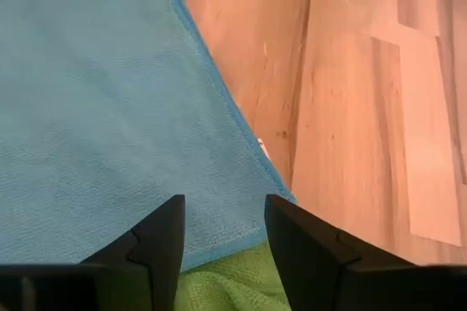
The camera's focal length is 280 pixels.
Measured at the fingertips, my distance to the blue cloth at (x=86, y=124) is 11.9 centimetres.
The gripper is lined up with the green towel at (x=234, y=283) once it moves 0.6 centimetres to the right and 5.5 centimetres down.
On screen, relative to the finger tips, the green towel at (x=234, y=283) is lower.
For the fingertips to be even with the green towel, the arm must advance 1.5 centimetres.
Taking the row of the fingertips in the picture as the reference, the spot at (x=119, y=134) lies above it.
